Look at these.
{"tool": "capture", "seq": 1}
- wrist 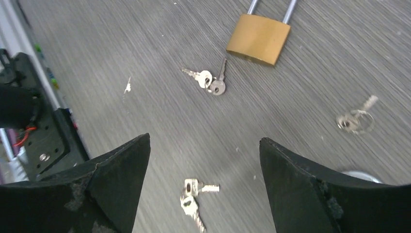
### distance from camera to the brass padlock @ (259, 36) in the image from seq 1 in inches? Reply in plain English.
Somewhere near 8.7 inches.

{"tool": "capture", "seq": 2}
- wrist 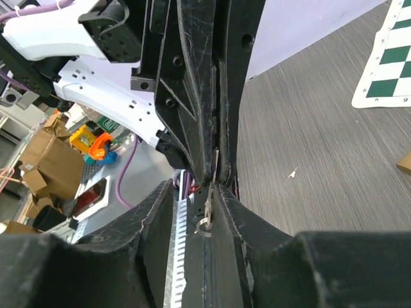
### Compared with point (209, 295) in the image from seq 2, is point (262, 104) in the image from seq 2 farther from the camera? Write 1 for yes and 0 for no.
1

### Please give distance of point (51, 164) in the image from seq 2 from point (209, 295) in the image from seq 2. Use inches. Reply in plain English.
approx 107.3 inches

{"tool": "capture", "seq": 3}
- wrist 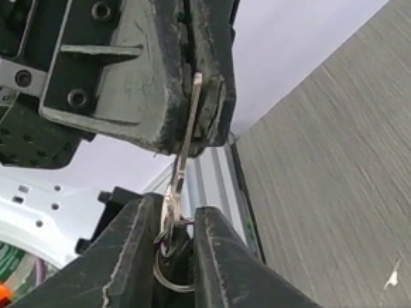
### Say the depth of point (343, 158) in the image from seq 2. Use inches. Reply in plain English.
It's roughly 16.4 inches from the lens.

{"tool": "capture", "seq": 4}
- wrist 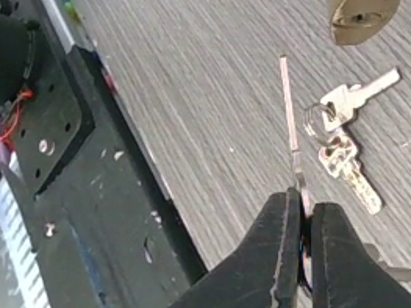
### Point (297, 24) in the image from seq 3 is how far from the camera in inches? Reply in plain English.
Looks like 29.0 inches.

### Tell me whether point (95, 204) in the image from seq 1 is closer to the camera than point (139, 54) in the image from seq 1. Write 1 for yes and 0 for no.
1

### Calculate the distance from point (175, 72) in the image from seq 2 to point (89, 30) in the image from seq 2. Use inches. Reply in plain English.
About 6.8 inches, straight-line.

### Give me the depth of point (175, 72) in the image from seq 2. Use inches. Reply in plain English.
The camera is 7.1 inches from point (175, 72) in the image from seq 2.

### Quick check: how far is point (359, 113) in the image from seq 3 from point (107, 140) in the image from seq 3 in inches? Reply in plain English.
It's about 14.0 inches.

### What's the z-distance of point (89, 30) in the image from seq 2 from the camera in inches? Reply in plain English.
It's about 11.5 inches away.

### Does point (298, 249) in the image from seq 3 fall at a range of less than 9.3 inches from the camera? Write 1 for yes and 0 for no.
0

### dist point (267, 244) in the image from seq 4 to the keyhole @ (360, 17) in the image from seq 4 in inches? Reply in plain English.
Around 3.6 inches, point to point.

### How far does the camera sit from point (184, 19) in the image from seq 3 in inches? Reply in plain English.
Point (184, 19) in the image from seq 3 sits about 6.5 inches away.

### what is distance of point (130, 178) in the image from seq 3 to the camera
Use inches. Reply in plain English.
Somewhere near 33.2 inches.

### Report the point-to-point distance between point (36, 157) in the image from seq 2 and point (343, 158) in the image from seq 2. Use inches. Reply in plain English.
About 114.1 inches apart.

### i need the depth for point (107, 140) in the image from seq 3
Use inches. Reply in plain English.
31.8 inches or so.

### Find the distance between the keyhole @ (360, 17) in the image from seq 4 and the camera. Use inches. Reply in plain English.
7.1 inches, roughly.

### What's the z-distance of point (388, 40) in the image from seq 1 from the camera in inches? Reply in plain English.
7.8 inches, roughly.

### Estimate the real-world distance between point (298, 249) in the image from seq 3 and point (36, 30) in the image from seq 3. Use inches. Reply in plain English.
That's roughly 14.6 inches.

